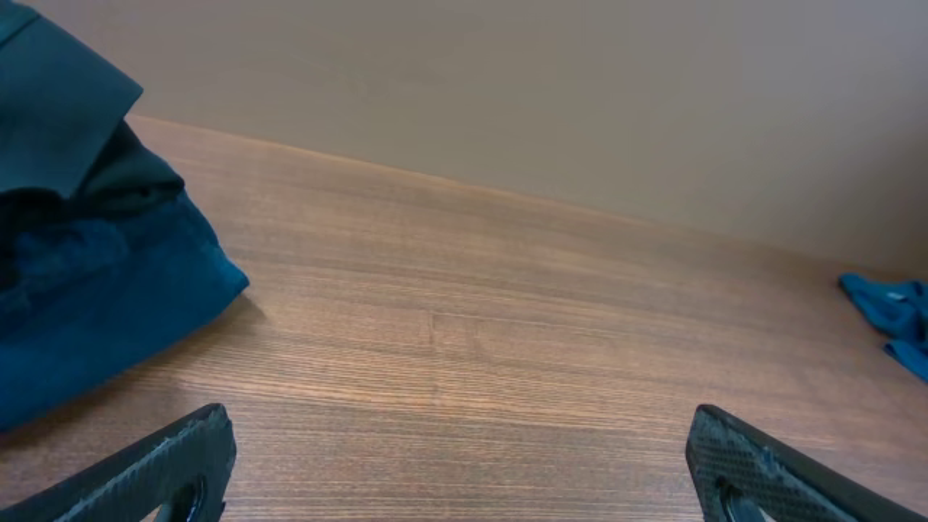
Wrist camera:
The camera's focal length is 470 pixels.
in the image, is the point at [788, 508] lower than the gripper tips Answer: yes
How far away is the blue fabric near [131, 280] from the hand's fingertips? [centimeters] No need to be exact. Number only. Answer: 24
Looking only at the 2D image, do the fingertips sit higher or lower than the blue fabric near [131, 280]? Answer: lower
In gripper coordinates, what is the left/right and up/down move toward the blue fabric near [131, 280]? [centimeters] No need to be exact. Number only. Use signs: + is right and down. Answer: [-18, 5]
